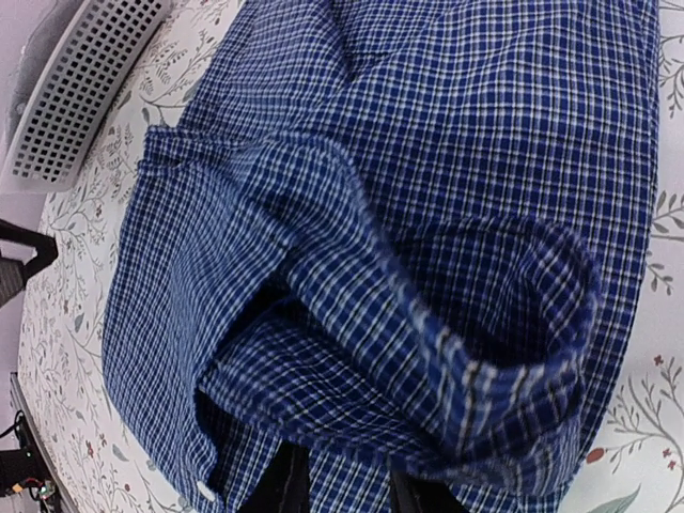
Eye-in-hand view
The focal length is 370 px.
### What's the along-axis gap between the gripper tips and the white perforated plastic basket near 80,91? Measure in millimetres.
Approximately 290 millimetres

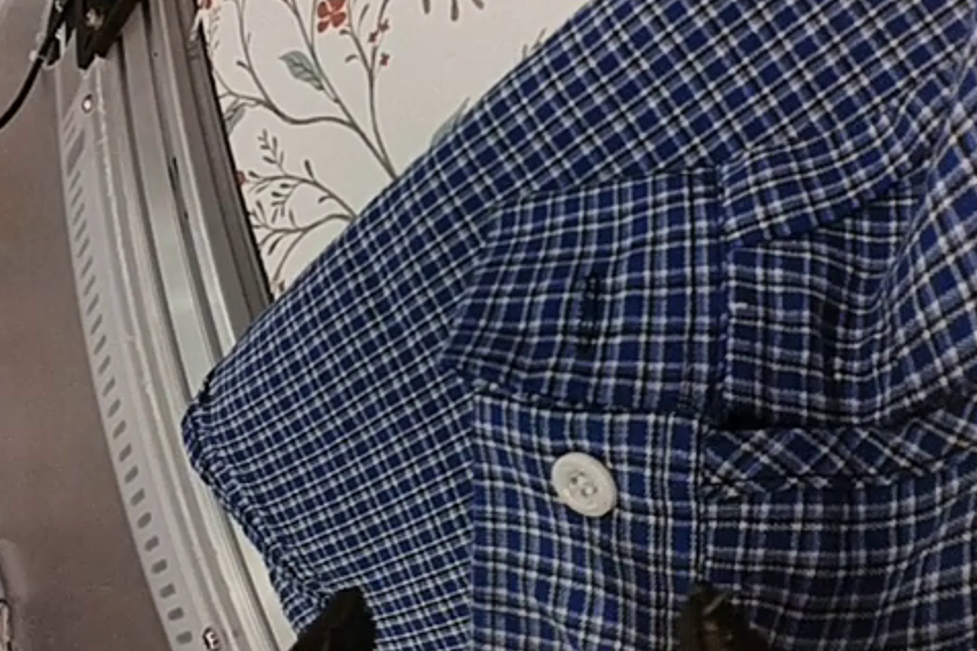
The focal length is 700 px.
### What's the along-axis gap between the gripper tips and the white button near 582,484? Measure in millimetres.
Approximately 24 millimetres

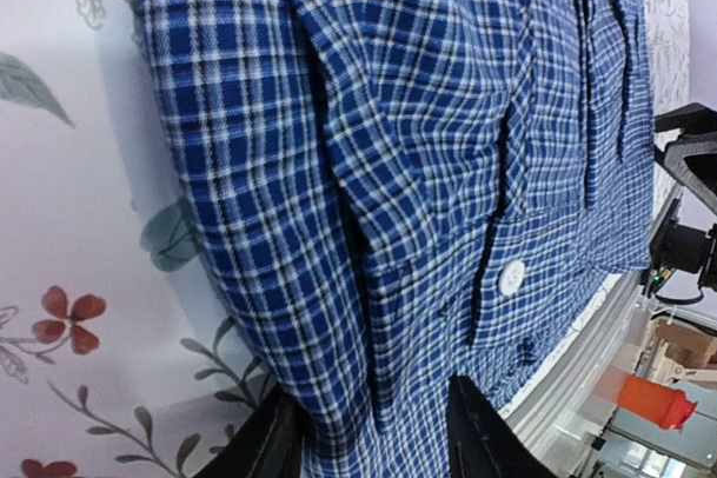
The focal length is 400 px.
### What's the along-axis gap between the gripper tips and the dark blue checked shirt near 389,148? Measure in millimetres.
Approximately 18 millimetres

